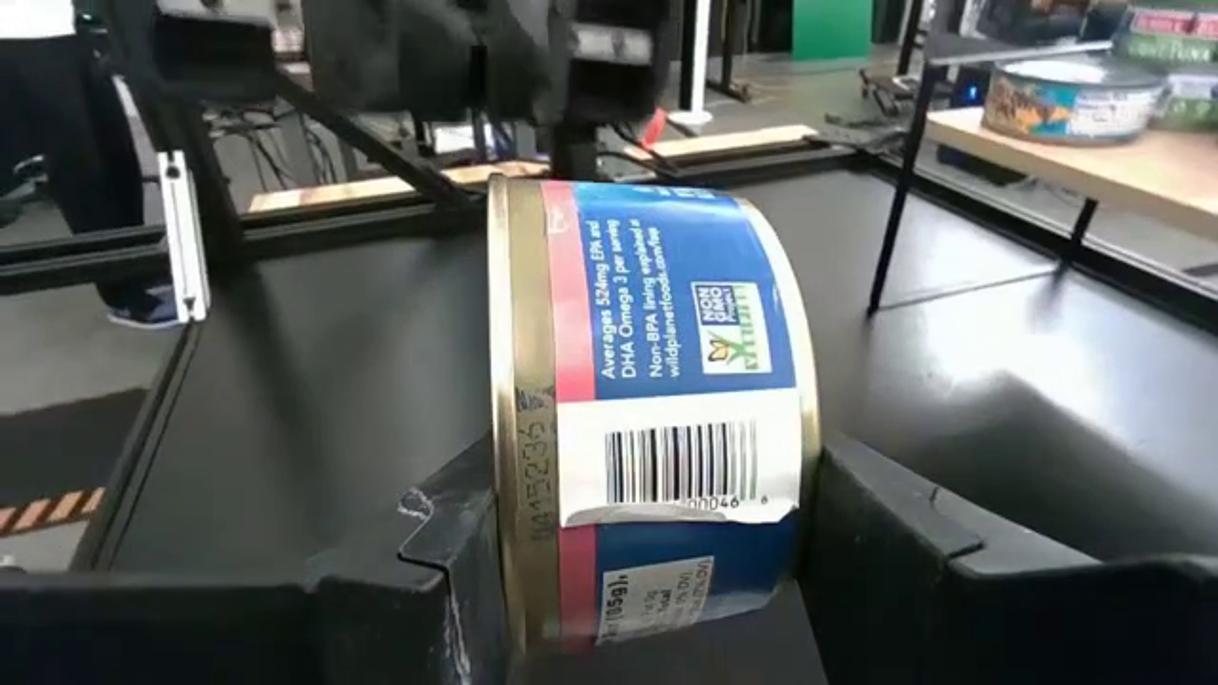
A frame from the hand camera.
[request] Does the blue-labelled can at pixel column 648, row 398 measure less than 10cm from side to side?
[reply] yes
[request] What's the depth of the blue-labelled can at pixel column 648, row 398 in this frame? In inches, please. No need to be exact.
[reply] 3
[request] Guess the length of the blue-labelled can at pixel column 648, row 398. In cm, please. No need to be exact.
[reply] 7
